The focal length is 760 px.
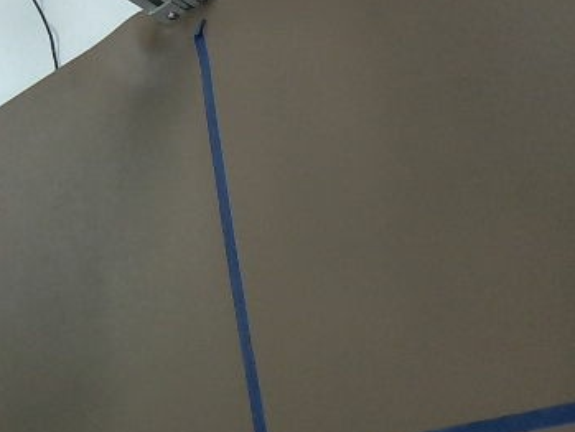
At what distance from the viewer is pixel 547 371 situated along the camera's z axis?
422mm

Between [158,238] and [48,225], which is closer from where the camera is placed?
[158,238]

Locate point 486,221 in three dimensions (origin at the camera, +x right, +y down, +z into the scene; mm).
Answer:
(116, 3, 457)

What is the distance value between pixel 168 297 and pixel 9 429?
0.678 ft

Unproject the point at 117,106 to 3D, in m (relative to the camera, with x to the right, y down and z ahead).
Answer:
(-0.152, -0.098, 0.668)

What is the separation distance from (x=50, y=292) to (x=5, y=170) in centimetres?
15.5

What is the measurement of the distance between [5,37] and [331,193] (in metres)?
0.667

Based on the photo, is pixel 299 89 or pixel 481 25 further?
pixel 299 89

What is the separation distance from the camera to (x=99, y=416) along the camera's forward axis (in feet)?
1.971

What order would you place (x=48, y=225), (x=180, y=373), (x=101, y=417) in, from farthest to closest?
(x=48, y=225) > (x=101, y=417) > (x=180, y=373)

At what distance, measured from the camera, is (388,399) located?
0.469 m

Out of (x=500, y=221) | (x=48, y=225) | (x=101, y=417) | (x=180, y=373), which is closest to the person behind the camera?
(x=500, y=221)

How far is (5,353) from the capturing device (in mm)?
684

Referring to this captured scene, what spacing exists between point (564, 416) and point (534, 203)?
0.377 feet

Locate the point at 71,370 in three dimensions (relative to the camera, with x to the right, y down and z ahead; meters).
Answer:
(-0.179, 0.128, 0.631)

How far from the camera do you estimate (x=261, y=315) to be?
21.02 inches

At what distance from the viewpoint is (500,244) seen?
45.0cm

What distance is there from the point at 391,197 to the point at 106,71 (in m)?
0.325

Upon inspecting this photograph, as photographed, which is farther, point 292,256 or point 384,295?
point 292,256

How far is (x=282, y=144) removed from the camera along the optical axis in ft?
1.820

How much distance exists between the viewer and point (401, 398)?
465mm

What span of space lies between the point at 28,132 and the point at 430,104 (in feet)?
1.393

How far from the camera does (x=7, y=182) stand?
2.425 ft
